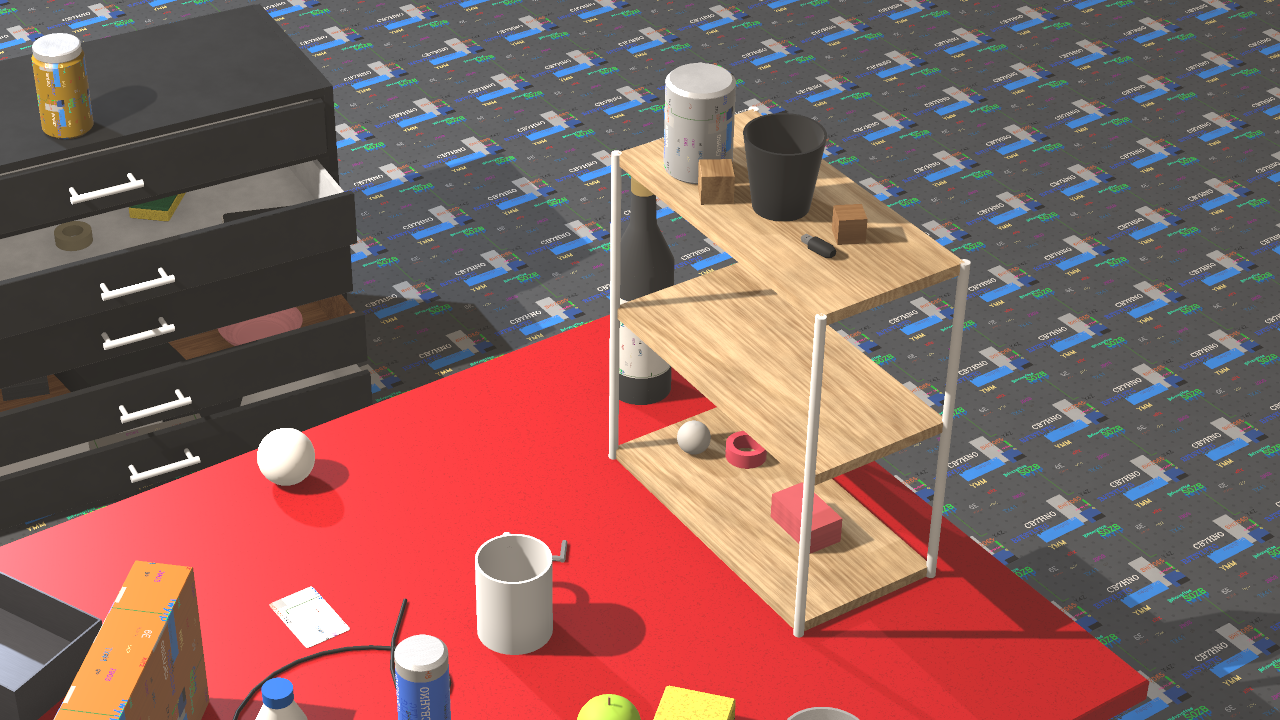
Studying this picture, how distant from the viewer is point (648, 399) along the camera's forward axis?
2938 mm

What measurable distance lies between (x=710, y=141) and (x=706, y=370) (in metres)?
0.26

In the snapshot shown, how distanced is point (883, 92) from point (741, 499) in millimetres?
2195

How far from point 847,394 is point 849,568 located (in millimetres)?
208

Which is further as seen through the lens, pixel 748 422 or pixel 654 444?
pixel 654 444

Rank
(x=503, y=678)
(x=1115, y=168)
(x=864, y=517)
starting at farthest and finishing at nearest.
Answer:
(x=1115, y=168) → (x=864, y=517) → (x=503, y=678)

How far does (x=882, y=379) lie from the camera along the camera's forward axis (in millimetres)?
2625

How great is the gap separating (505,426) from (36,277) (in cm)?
93.0

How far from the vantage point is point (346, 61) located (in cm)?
489.5

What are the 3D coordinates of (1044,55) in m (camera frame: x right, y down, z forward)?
(0.832, -0.626, 4.958)

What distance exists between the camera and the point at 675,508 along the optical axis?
2.76 meters

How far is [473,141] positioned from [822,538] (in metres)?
2.11

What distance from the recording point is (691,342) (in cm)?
267.7

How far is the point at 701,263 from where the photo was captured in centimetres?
430.5

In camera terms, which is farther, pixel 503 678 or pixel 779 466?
pixel 779 466

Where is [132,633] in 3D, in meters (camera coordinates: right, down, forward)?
(-0.489, 0.263, 2.322)

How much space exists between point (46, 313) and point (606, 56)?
5.624 feet

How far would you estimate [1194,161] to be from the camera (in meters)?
4.62

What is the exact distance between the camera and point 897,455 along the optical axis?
3.86 metres

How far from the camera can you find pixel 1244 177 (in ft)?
15.01

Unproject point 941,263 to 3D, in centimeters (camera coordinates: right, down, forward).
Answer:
(30.6, -9.8, 244.7)

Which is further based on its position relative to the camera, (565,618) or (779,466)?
(779,466)

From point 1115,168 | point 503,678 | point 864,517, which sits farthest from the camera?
point 1115,168
